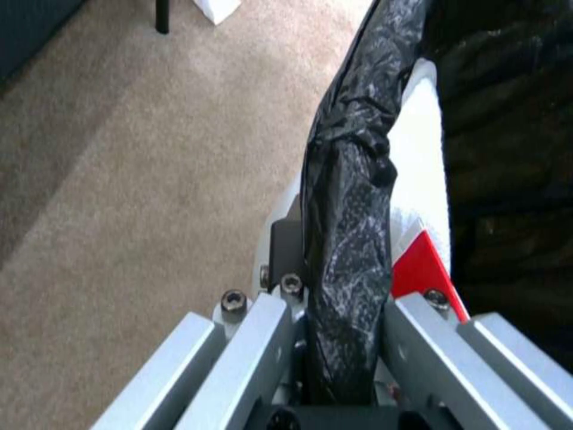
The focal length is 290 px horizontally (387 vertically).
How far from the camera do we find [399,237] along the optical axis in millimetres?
157

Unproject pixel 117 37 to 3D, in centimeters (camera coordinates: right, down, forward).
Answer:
(-30.9, -24.3, 53.7)

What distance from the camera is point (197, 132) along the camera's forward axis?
0.536 meters

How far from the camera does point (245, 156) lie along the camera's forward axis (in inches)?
22.02

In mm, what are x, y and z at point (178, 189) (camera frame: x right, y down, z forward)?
(-177, -30, 486)

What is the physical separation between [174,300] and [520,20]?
0.433 m

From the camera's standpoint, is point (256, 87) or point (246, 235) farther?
point (256, 87)

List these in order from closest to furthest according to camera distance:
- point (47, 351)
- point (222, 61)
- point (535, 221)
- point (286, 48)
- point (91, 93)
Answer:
point (535, 221), point (47, 351), point (91, 93), point (222, 61), point (286, 48)

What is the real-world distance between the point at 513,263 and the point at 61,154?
0.553 m

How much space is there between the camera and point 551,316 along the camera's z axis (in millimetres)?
191

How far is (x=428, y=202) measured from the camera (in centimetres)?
15.7

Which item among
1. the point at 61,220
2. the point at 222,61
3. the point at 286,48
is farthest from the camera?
the point at 286,48

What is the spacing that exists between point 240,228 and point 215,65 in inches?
10.79

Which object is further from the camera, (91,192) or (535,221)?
(91,192)

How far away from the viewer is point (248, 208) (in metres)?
0.525

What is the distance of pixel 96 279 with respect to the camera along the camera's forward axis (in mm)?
399

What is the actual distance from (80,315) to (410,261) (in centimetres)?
40.8

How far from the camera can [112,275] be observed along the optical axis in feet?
1.338

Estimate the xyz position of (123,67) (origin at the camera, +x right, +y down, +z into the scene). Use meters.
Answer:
(-0.290, -0.197, 0.521)

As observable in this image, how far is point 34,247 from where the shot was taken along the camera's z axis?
383 millimetres

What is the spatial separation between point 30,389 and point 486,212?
0.486m

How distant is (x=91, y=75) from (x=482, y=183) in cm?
57.3
